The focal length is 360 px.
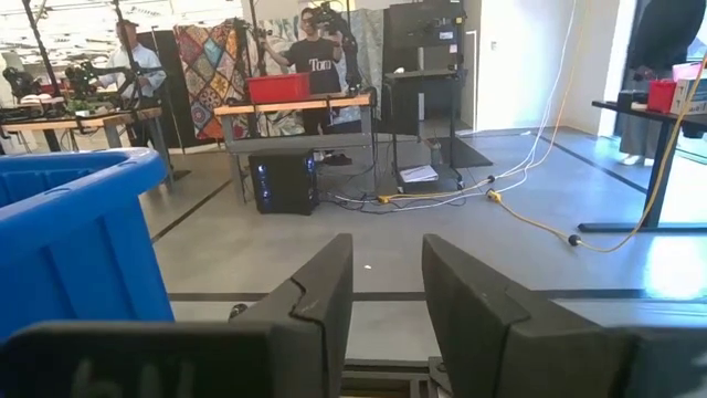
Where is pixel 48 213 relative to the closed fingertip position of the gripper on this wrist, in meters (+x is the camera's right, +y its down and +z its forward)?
(-0.125, -0.012, 0.024)

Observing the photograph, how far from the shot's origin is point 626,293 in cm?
168.6

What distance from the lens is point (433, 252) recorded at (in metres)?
0.092

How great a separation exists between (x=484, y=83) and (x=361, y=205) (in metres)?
2.876

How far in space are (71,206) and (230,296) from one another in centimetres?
193.6

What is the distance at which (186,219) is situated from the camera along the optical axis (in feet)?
9.878

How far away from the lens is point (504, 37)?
4515mm

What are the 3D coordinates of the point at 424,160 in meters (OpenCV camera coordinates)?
(0.760, -0.380, 3.720)

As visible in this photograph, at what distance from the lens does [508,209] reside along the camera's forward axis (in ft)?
8.719

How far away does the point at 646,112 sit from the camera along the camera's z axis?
1793mm

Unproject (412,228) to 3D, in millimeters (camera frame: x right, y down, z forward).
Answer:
(433, 220, 2544)

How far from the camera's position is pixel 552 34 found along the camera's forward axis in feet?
14.643

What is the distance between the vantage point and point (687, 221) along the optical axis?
2.194 metres

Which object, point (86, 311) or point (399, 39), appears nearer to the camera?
point (86, 311)

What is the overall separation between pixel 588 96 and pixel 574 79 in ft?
1.009

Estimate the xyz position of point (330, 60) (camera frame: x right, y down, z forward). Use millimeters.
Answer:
(-168, -1102, 2862)

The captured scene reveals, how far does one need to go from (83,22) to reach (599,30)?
18.413 feet

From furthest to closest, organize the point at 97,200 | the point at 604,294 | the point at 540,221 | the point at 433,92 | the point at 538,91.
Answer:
the point at 538,91
the point at 433,92
the point at 540,221
the point at 604,294
the point at 97,200

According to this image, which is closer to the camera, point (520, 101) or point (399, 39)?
point (399, 39)

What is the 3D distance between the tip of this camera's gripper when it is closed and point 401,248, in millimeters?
2233

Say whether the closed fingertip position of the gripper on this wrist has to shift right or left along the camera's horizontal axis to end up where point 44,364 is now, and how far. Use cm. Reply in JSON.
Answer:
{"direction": "left", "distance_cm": 4.1}

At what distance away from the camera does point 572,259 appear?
1.991m

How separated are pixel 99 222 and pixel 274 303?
143mm

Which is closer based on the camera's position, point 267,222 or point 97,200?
point 97,200

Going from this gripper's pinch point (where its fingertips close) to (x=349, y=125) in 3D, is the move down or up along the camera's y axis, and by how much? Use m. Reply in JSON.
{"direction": "up", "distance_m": 0.668}

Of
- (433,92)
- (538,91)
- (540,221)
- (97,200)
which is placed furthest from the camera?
(538,91)

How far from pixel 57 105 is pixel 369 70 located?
2744 millimetres
